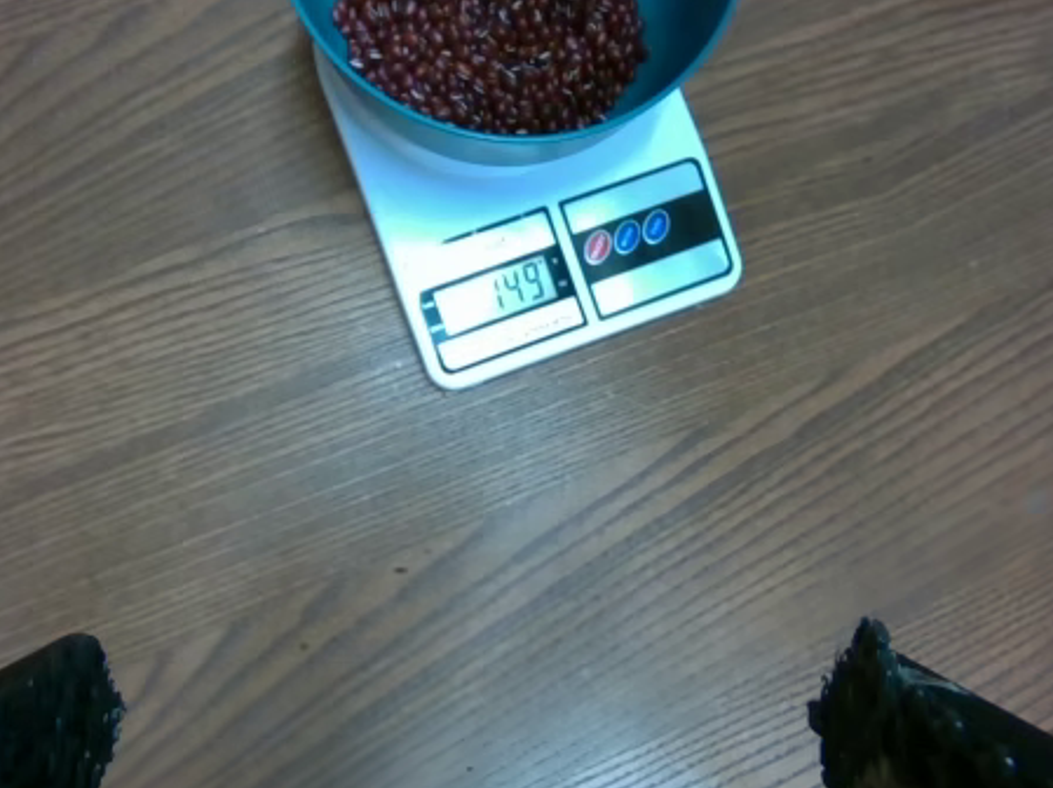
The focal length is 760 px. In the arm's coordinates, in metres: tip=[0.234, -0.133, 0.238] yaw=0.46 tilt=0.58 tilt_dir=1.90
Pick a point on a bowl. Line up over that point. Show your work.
Bowl: at (695, 48)
Spot straight below the gripper: (433, 553)
Offset right in the picture ≈ 0.088 m
Offset up in the picture ≈ 0.186 m
Picture right, in the arm's axes = (cos(yaw), sin(yaw)) = (cos(0.46), sin(0.46)) = (0.896, 0.444)
Picture up, in the arm's axes = (-sin(yaw), cos(yaw)) = (-0.444, 0.896)
Move = offset right × picture right + offset up × picture up = 0.088 × (0.896, 0.444) + 0.186 × (-0.444, 0.896) = (-0.004, 0.206) m
Goal = tip + move = (0.234, -0.133) + (-0.004, 0.206) = (0.230, 0.073) m
Distance to move = √((-0.004)² + 0.206²) = 0.206 m
Already lined up (within 0.02 m)? 0.206 ≥ 0.02, so no
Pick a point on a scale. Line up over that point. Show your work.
Scale: at (578, 259)
Spot straight below the gripper: (433, 553)
Offset right in the picture ≈ 0.061 m
Offset up in the picture ≈ 0.132 m
Picture right, in the arm's axes = (cos(yaw), sin(yaw)) = (cos(0.46), sin(0.46)) = (0.896, 0.444)
Picture up, in the arm's axes = (-sin(yaw), cos(yaw)) = (-0.444, 0.896)
Move = offset right × picture right + offset up × picture up = 0.061 × (0.896, 0.444) + 0.132 × (-0.444, 0.896) = (-0.004, 0.145) m
Goal = tip + move = (0.234, -0.133) + (-0.004, 0.145) = (0.230, 0.012) m
Distance to move = √((-0.004)² + 0.145²) = 0.145 m
Already lined up (within 0.02 m)? 0.145 ≥ 0.02, so no
